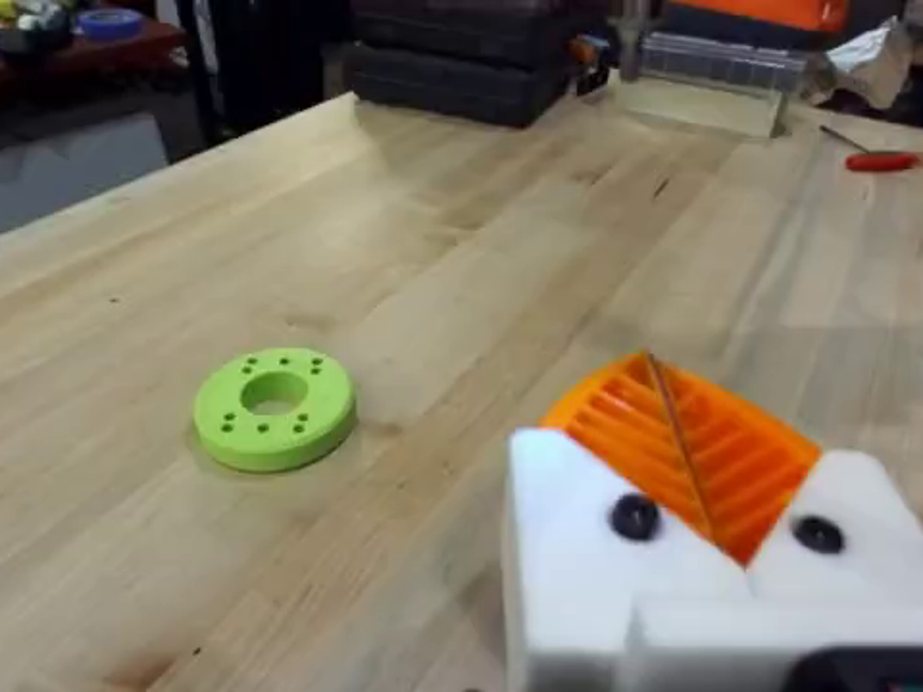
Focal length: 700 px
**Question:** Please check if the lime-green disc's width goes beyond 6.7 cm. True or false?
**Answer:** True

